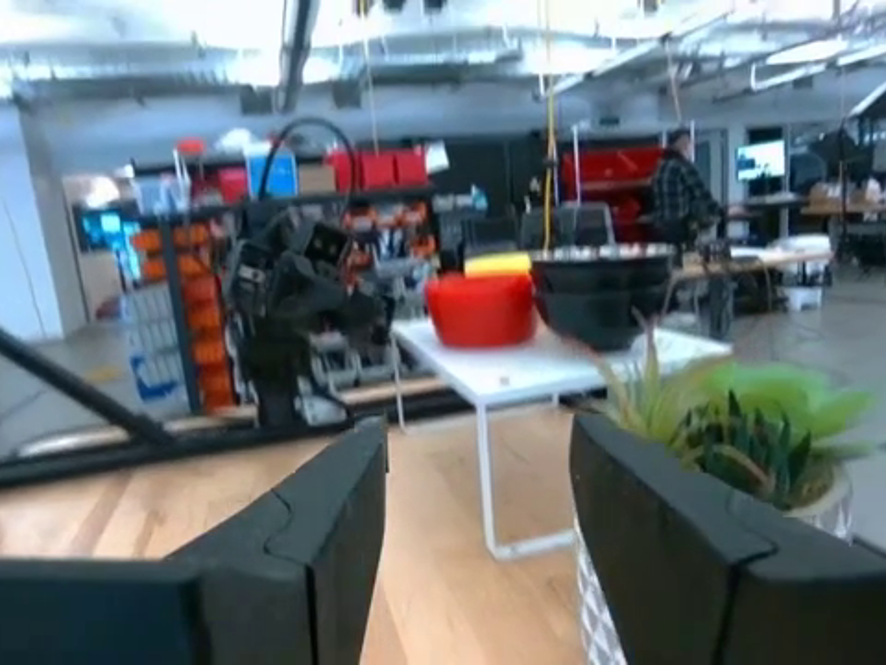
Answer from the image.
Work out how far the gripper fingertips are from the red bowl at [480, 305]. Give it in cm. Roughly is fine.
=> 43 cm
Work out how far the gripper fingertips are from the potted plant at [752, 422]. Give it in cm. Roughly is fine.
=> 21 cm
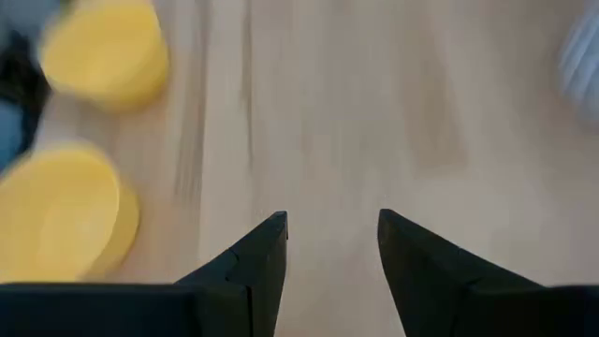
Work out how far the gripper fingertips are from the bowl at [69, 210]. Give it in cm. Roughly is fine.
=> 28 cm
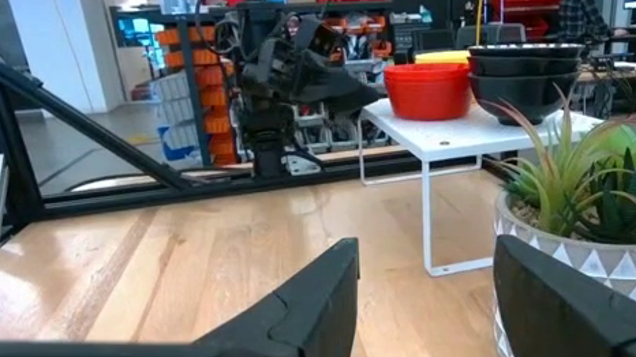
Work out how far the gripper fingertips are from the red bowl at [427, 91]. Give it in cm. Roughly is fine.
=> 42 cm
